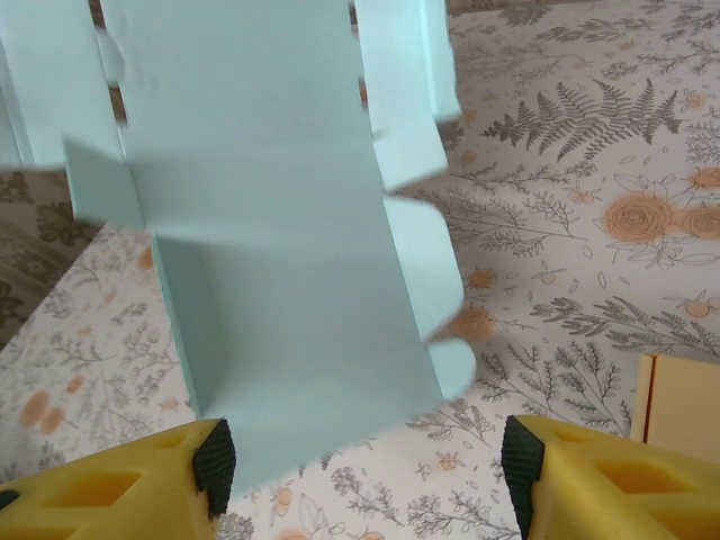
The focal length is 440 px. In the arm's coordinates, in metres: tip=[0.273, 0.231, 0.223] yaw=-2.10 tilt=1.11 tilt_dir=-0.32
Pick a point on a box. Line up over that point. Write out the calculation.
Box: at (281, 248)
Where the gripper would land: (510, 529)
Offset right in the picture ≈ -0.080 m
Offset up in the picture ≈ 0.131 m
Picture right, in the arm's axes = (cos(yaw), sin(yaw)) = (cos(-2.10), sin(-2.10)) = (-0.505, -0.863)
Picture up, in the arm's axes = (-sin(yaw), cos(yaw)) = (0.863, -0.505)
Move = offset right × picture right + offset up × picture up = -0.080 × (-0.505, -0.863) + 0.131 × (0.863, -0.505) = (0.153, 0.003) m
Goal = tip + move = (0.273, 0.231) + (0.153, 0.003) = (0.426, 0.234) m
Distance to move = √(0.153² + 0.003²) = 0.153 m
Lined up before moving (within 0.02 m)? 0.153 ≥ 0.02, so no
